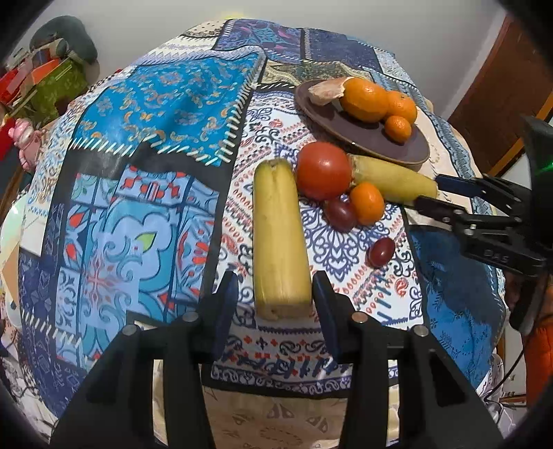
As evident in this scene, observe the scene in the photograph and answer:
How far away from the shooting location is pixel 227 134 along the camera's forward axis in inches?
7.92

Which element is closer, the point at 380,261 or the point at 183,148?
the point at 380,261

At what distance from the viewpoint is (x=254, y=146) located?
0.633 ft

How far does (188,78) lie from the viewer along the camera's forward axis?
0.705 ft

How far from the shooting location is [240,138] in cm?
20.0

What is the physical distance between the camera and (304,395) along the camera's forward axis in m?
0.10

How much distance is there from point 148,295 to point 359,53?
0.64m

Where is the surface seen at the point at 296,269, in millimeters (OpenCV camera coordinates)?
(10, 24, 105)

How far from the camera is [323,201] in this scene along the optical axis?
16.7 centimetres

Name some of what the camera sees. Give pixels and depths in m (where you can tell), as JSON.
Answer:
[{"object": "wooden door", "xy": [498, 104]}, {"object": "red tomato", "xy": [323, 171], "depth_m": 0.152}, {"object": "small mandarin", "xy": [367, 203], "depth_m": 0.154}, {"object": "orange sleeve", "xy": [543, 345]}]

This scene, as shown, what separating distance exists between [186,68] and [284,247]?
0.30m

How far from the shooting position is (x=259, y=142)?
0.640 ft

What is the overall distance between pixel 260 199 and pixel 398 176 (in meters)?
0.13

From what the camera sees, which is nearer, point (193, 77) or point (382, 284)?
point (382, 284)

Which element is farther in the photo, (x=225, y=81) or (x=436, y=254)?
(x=225, y=81)

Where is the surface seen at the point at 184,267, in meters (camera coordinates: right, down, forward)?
(-0.059, 0.029, 0.124)

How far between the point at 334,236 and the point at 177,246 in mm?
117

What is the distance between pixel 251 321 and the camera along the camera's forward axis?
11.7 centimetres
